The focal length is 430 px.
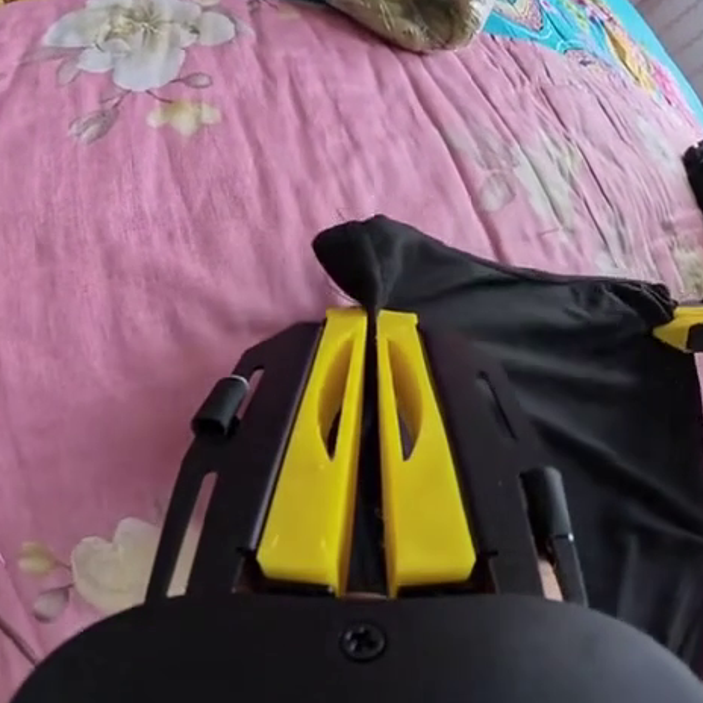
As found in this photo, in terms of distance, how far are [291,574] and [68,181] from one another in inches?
8.66

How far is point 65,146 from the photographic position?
0.186 metres

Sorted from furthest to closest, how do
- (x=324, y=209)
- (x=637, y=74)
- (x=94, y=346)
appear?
(x=637, y=74) > (x=324, y=209) > (x=94, y=346)

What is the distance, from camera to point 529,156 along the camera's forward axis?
1.169ft

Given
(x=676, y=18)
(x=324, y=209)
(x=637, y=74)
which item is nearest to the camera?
(x=324, y=209)

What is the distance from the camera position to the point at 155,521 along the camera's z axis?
16.9cm

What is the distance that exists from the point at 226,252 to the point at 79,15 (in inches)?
8.68

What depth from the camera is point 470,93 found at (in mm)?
352

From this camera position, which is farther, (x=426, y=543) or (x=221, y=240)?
(x=221, y=240)

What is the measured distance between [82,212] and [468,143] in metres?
0.293

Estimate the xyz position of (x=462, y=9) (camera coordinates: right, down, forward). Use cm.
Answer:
(9.7, -30.6, 29.6)

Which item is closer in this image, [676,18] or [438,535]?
[438,535]

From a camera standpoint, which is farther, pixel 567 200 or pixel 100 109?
pixel 567 200

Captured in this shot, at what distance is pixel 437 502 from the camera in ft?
0.239

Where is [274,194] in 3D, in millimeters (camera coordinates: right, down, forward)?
(-45, -89, 232)

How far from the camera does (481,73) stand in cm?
37.3

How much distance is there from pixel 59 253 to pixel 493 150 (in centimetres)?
33.4

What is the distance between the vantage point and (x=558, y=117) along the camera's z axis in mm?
421

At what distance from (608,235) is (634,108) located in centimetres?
43.2

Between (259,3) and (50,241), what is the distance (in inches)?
10.28

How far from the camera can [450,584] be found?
0.208ft

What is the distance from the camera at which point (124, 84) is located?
8.18 inches

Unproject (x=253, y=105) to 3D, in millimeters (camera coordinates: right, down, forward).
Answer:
(-66, -157, 243)
